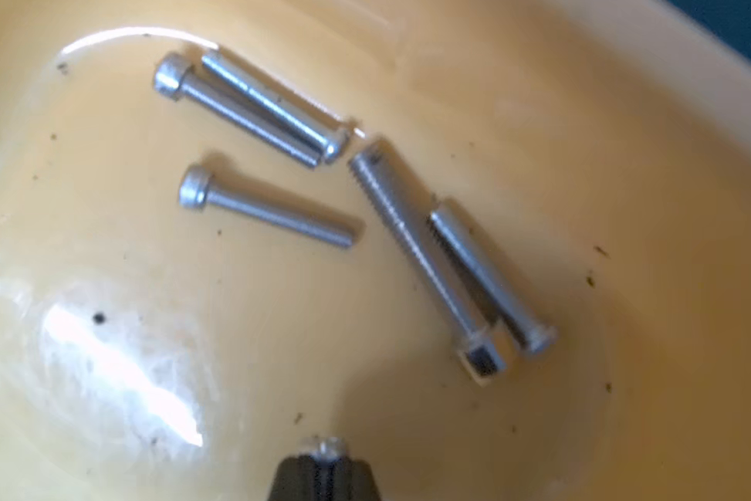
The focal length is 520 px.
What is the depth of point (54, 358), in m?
0.111
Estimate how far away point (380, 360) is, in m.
0.110
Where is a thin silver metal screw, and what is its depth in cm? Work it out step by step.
Location: (324, 133)
Edge pixels: (215, 50), (342, 150)
Size in the image = sqrt((342 - 215)^2 + (150 - 50)^2) = 162 px
Real size ≈ 3.1 cm
Distance = focal length * real size / size in the image = 520 * 3.1 / 162 = 10.0 cm
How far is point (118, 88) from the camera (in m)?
0.105
